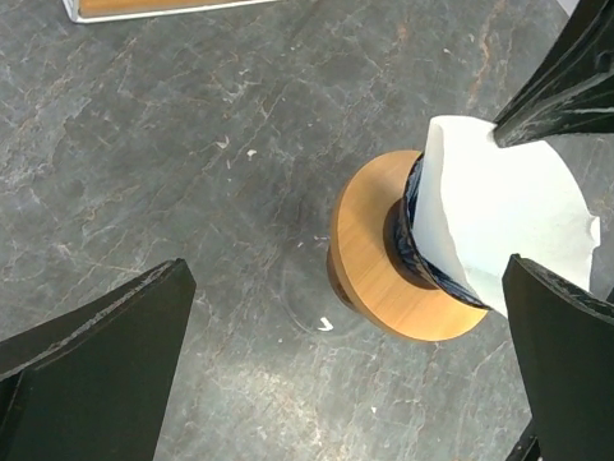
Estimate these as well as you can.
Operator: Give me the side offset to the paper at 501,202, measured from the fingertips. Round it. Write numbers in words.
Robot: seven centimetres right
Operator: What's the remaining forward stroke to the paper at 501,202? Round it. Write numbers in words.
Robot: nine centimetres
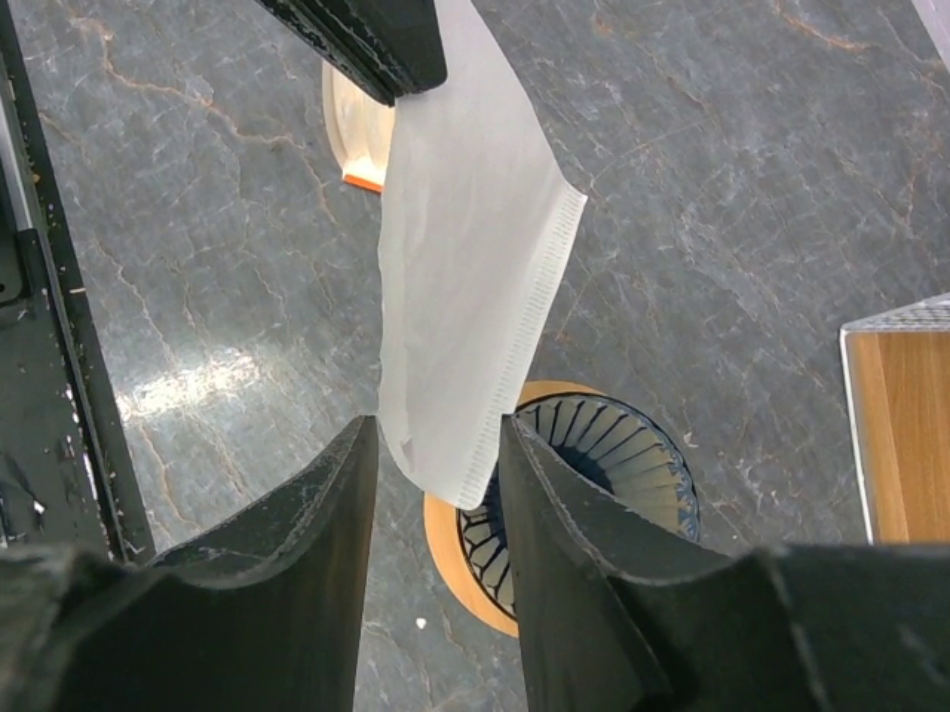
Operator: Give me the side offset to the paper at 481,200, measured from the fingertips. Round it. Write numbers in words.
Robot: one centimetre right
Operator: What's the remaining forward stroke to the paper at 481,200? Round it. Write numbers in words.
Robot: five centimetres
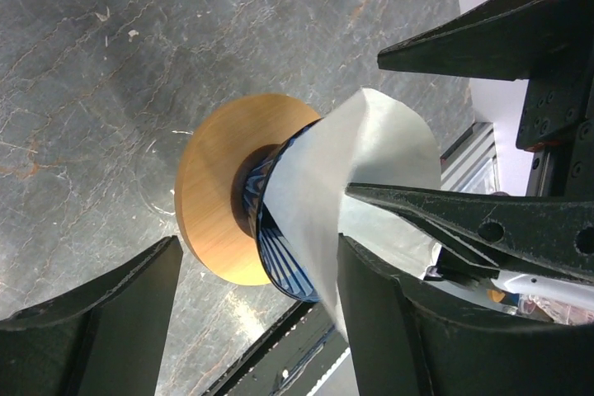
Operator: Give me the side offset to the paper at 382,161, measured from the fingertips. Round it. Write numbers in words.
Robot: six centimetres right
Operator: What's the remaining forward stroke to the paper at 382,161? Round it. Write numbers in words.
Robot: four centimetres
